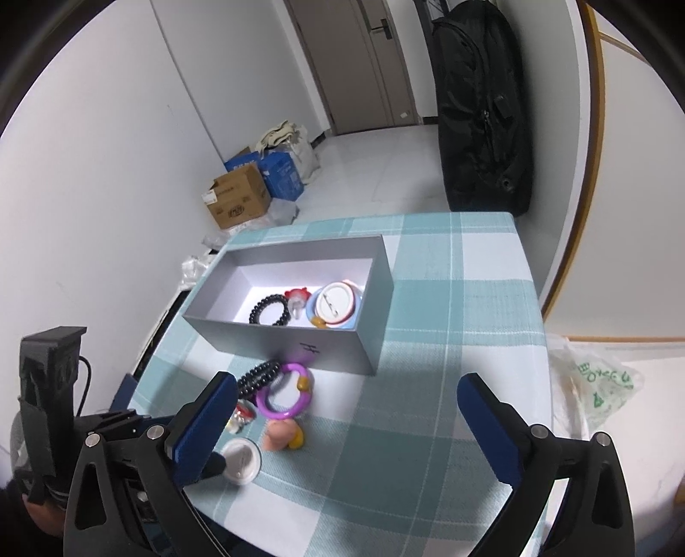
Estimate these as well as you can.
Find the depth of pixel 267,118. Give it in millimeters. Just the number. 1462
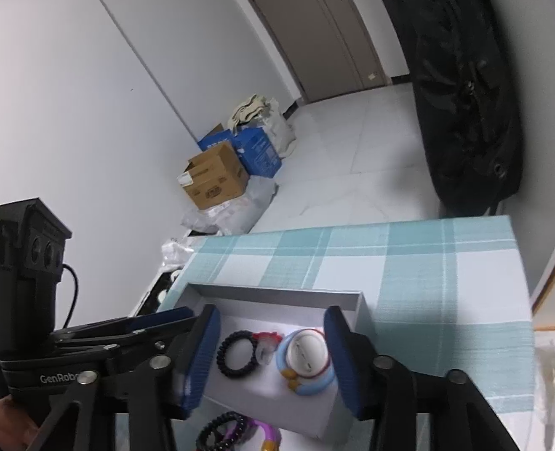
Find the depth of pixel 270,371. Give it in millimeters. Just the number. 203
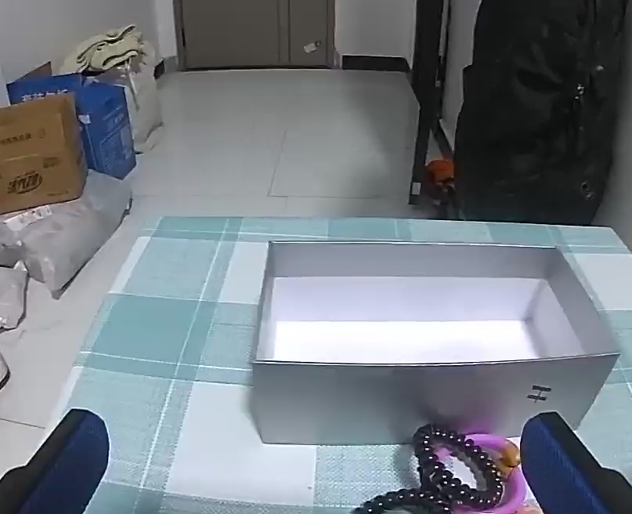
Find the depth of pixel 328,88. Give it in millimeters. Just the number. 2138
